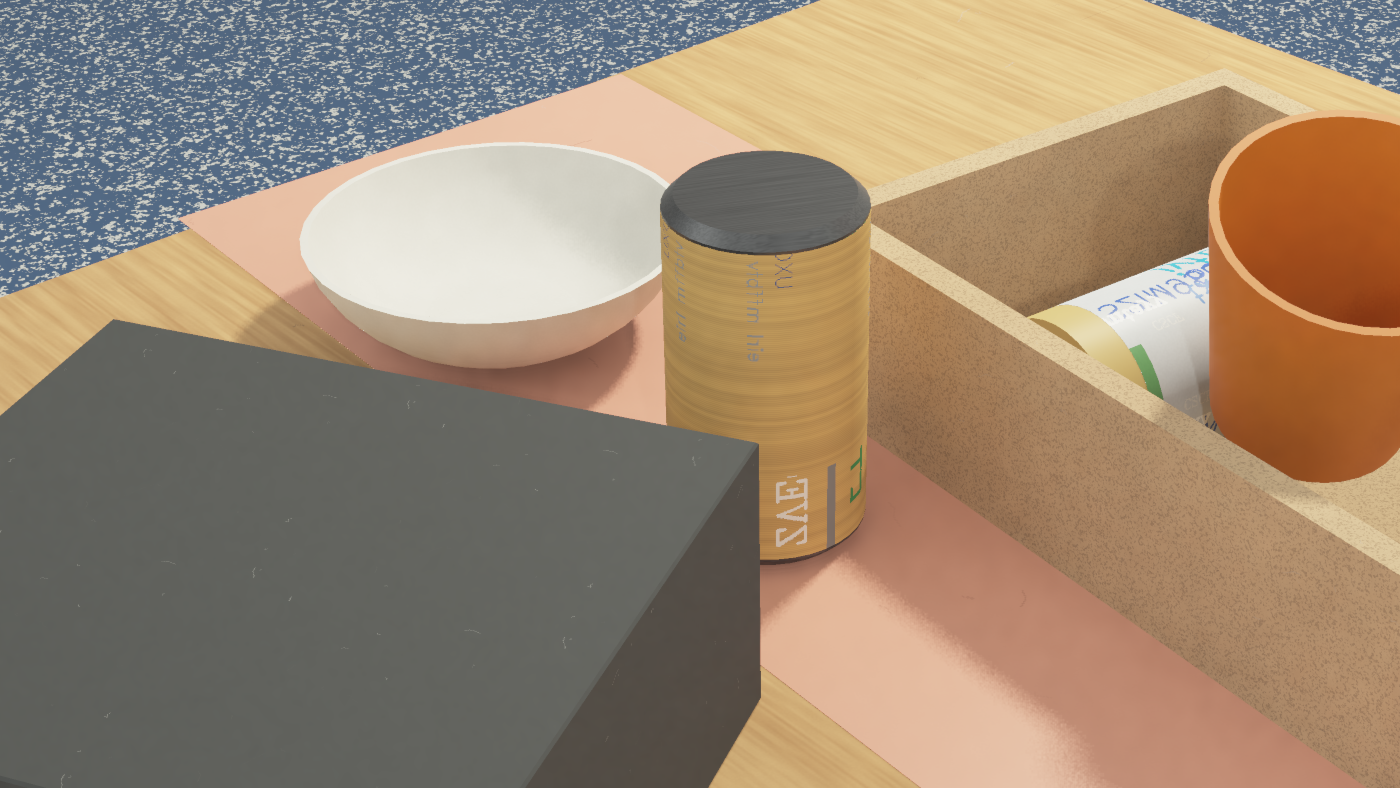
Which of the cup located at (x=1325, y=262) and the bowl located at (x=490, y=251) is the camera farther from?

the bowl

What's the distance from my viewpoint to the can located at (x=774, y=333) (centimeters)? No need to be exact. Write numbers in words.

seventy-seven centimetres

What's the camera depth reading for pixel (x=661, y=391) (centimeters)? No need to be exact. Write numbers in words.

ninety-one centimetres

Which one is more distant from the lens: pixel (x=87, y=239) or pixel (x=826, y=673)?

pixel (x=87, y=239)

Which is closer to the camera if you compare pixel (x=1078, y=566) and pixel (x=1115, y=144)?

pixel (x=1078, y=566)

